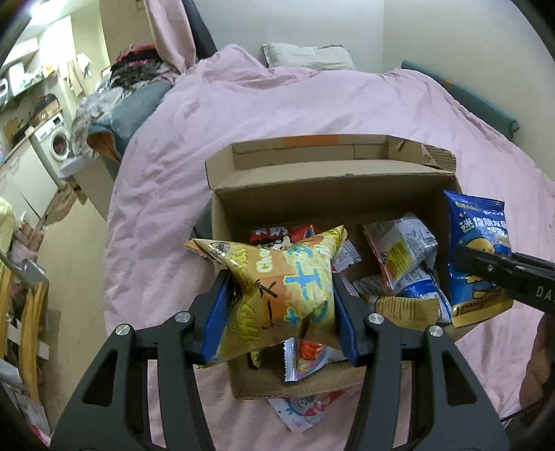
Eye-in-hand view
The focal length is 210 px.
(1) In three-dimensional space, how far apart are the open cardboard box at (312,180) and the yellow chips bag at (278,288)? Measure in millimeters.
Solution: about 120mm
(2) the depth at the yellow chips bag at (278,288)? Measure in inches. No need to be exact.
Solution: about 4in
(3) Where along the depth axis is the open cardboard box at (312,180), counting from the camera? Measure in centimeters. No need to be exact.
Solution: about 19cm
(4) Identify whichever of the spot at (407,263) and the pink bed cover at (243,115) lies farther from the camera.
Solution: the pink bed cover at (243,115)
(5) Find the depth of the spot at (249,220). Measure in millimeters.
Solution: about 246mm
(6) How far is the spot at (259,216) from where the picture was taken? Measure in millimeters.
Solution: about 240mm
